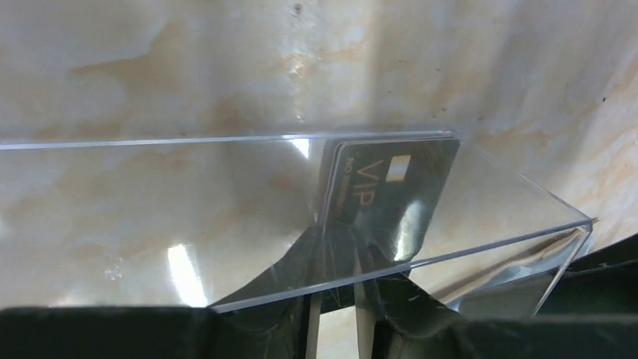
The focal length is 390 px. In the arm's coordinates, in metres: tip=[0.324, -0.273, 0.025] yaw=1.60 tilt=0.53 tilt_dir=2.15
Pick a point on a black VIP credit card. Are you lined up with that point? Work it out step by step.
Black VIP credit card: pixel (389, 173)
Going straight down, the gripper lands at: (327, 230)
Gap right in the picture ≈ 0.028 m
Gap up in the picture ≈ 0.018 m
Picture right, in the arm's axes = (cos(yaw), sin(yaw)) = (cos(1.60), sin(1.60)) = (-0.029, 1.000)
Picture up, in the arm's axes = (-sin(yaw), cos(yaw)) = (-1.000, -0.029)
Move = gap right × picture right + gap up × picture up = 0.028 × (-0.029, 1.000) + 0.018 × (-1.000, -0.029) = (-0.019, 0.027) m
Target = tip + move = (0.324, -0.273) + (-0.019, 0.027) = (0.305, -0.246) m
Length of the move = √((-0.019)² + 0.027²) = 0.033 m
Lined up (within 0.02 m)? 0.033 ≥ 0.02, so no
